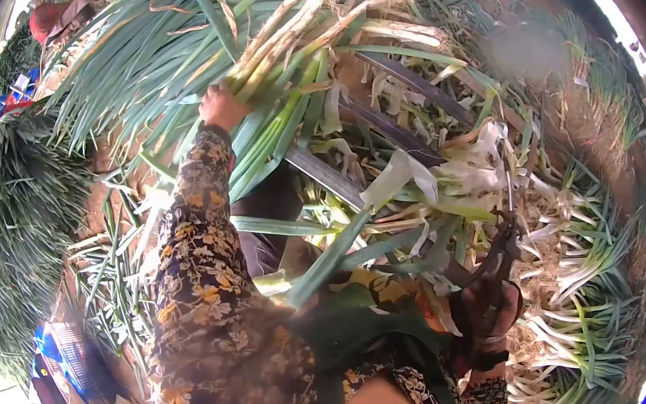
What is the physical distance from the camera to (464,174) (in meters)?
0.47

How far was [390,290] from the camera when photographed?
60.4 centimetres

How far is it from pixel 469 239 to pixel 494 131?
1.483ft

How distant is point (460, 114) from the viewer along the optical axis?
540 millimetres

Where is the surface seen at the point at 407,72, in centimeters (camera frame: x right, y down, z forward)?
(22.0, -33.7, 55.0)

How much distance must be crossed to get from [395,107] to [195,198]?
2.662 ft

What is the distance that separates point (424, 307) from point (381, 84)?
797mm

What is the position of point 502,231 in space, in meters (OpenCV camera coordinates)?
(0.296, 0.044, 0.326)

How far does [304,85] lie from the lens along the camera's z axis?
0.50 metres

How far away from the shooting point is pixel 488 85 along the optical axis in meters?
0.54

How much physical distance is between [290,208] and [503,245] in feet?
1.91

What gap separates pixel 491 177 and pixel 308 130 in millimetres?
433

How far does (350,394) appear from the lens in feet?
0.56

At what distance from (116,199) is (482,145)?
1.40 meters

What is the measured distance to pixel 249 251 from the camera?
0.45m

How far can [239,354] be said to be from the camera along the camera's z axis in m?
0.15

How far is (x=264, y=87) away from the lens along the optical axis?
48.3 cm

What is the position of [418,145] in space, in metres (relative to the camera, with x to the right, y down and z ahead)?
(0.212, -0.126, 0.510)
